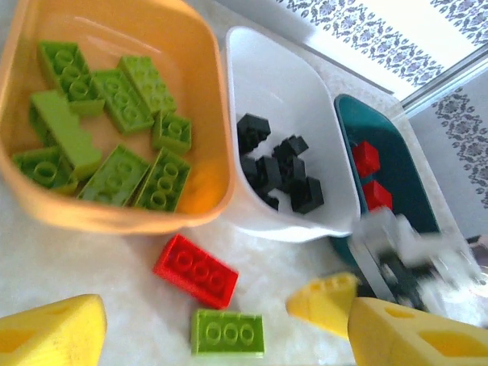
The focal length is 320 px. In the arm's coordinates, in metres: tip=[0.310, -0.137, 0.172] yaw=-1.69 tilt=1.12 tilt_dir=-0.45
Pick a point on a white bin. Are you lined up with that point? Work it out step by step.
White bin: at (294, 90)
Going straight down, the gripper lands at: (89, 356)
Gap right in the image ~ 0.183 m
Gap up in the image ~ 0.333 m
Image right, in the arm's axes = (cos(yaw), sin(yaw)) = (cos(-1.69), sin(-1.69)) = (-0.119, -0.993)
Image up, in the arm's axes = (-sin(yaw), cos(yaw)) = (0.993, -0.119)
Move = gap right * image right + gap up * image up = 0.183 * (-0.119, -0.993) + 0.333 * (0.993, -0.119) = (0.309, -0.221) m
New position = tip + move = (0.310, -0.137) + (0.309, -0.221) = (0.619, -0.358) m
Distance to move = sqrt(0.309**2 + (-0.221)**2) = 0.380 m
Lined up (within 0.02 m)? 0.380 >= 0.02, so no
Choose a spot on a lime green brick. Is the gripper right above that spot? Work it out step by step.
Lime green brick: at (227, 332)
Going straight down, the gripper lands at: (89, 356)
Gap right in the image ~ 0.099 m
Gap up in the image ~ 0.023 m
Image right, in the arm's axes = (cos(yaw), sin(yaw)) = (cos(-1.69), sin(-1.69)) = (-0.119, -0.993)
Image up, in the arm's axes = (-sin(yaw), cos(yaw)) = (0.993, -0.119)
Move = gap right * image right + gap up * image up = 0.099 * (-0.119, -0.993) + 0.023 * (0.993, -0.119) = (0.011, -0.101) m
New position = tip + move = (0.310, -0.137) + (0.011, -0.101) = (0.321, -0.238) m
Distance to move = sqrt(0.011**2 + (-0.101)**2) = 0.102 m
Lined up (within 0.02 m)? 0.102 >= 0.02, so no
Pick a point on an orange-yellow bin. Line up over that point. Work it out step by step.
Orange-yellow bin: at (205, 122)
Going straight down, the gripper lands at: (89, 356)
Gap right in the image ~ 0.049 m
Gap up in the image ~ 0.197 m
Image right, in the arm's axes = (cos(yaw), sin(yaw)) = (cos(-1.69), sin(-1.69)) = (-0.119, -0.993)
Image up, in the arm's axes = (-sin(yaw), cos(yaw)) = (0.993, -0.119)
Move = gap right * image right + gap up * image up = 0.049 * (-0.119, -0.993) + 0.197 * (0.993, -0.119) = (0.190, -0.072) m
New position = tip + move = (0.310, -0.137) + (0.190, -0.072) = (0.500, -0.209) m
Distance to move = sqrt(0.190**2 + (-0.072)**2) = 0.203 m
Already lined up (within 0.02 m)? 0.203 >= 0.02, so no
